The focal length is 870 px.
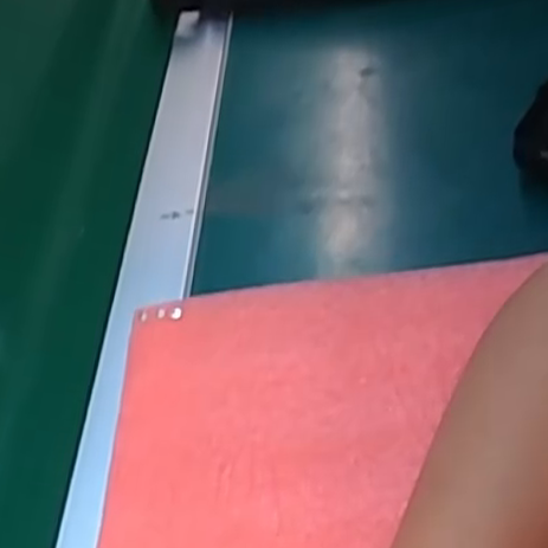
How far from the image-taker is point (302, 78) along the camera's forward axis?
55.6 centimetres

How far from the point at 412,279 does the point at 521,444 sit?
5.16 inches

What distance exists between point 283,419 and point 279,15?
0.329 metres

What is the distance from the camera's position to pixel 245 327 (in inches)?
16.25

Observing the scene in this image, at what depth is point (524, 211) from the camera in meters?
0.460

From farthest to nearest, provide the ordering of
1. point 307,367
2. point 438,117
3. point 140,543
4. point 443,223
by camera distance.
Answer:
point 438,117
point 443,223
point 307,367
point 140,543

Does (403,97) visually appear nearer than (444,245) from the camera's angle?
No

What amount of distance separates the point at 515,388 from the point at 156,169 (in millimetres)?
470

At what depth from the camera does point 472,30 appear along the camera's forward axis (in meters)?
0.562

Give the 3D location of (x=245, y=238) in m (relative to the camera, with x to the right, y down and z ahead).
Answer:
(-0.015, -0.019, 0.474)

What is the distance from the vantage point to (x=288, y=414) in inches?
15.00

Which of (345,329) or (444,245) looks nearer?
(345,329)

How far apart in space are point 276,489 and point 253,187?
19.3 centimetres

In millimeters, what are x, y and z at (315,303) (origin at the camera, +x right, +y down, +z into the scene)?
(20, 14, 415)

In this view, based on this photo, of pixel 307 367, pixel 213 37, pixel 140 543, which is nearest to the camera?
pixel 140 543

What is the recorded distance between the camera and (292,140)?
1.709 ft

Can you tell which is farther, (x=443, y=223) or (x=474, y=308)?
(x=443, y=223)

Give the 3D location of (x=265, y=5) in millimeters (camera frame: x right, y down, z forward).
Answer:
(-6, -189, 608)

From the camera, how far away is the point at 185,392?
39.8 centimetres

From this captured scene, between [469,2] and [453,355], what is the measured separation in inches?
11.85

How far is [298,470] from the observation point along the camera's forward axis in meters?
0.360

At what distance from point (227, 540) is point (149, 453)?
5.6cm

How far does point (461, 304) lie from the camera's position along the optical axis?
40.5 centimetres
